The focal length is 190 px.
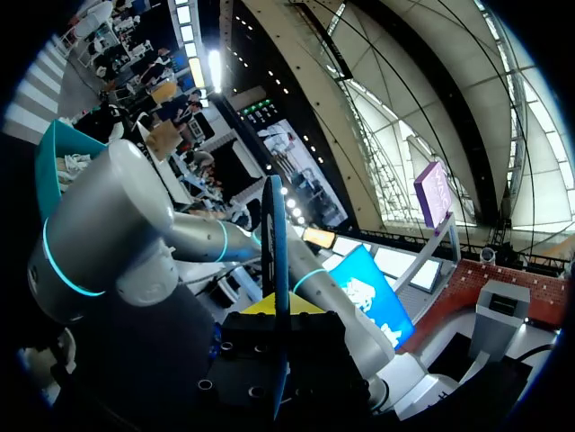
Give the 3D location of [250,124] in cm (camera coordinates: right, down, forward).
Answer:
(-128.5, -346.8, 619.4)

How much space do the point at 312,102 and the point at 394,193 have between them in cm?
413.8

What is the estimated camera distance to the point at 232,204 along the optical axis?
15.649 feet

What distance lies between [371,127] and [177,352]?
6.826 meters

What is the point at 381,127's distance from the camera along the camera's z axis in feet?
16.341

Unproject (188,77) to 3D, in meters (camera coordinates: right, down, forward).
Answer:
(-3.209, -4.692, 4.324)

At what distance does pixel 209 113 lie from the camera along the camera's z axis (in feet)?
18.865

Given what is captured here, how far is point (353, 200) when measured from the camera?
6562mm

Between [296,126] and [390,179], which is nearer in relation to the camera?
[390,179]

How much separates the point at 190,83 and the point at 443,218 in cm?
730.0

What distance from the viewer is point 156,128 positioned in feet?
5.096

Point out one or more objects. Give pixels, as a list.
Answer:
- insole [274, 226]

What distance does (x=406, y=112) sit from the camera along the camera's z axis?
150.74 inches

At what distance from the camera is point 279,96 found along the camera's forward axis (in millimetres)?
6089

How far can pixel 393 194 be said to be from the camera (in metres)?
5.519

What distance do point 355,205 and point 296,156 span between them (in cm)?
279.1

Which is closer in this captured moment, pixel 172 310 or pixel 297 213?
pixel 172 310

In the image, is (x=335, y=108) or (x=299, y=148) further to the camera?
(x=299, y=148)
